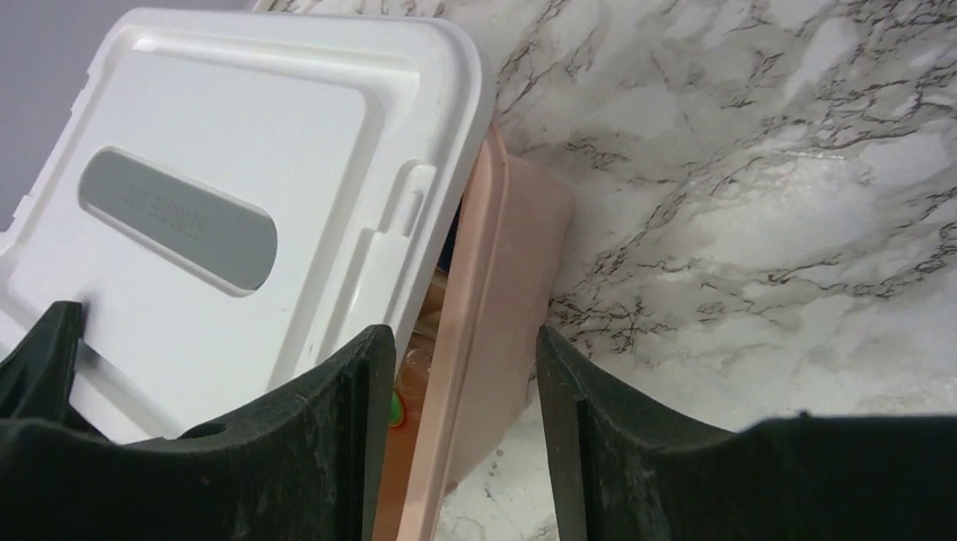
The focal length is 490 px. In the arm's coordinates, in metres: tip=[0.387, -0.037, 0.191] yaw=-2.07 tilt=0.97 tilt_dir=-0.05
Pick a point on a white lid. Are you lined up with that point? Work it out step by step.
White lid: pixel (237, 209)
Spot straight below the gripper: (631, 294)
Offset right in the picture ≈ -0.096 m
Offset up in the picture ≈ 0.044 m
Picture right, in the arm's axes = (cos(yaw), sin(yaw)) = (cos(-2.07), sin(-2.07)) = (-0.479, -0.878)
Picture up, in the arm's axes = (-sin(yaw), cos(yaw)) = (0.878, -0.479)
Move = offset right × picture right + offset up × picture up = -0.096 × (-0.479, -0.878) + 0.044 × (0.878, -0.479) = (0.085, 0.063) m
New position = tip + move = (0.387, -0.037) + (0.085, 0.063) = (0.472, 0.026) m
Length of the move = √(0.085² + 0.063²) = 0.106 m
Lined up (within 0.02 m)? 0.106 ≥ 0.02, so no
